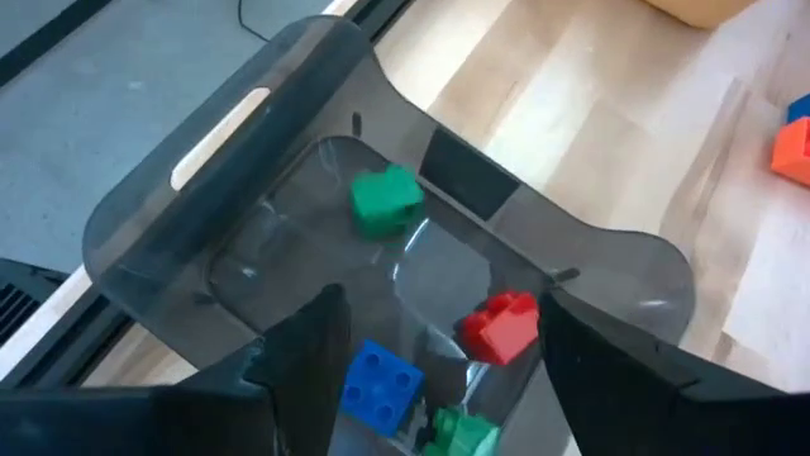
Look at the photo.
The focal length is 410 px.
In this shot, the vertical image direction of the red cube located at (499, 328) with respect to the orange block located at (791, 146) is down.
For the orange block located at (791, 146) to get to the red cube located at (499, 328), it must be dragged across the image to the left.
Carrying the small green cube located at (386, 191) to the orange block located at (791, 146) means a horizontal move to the right in the frame.
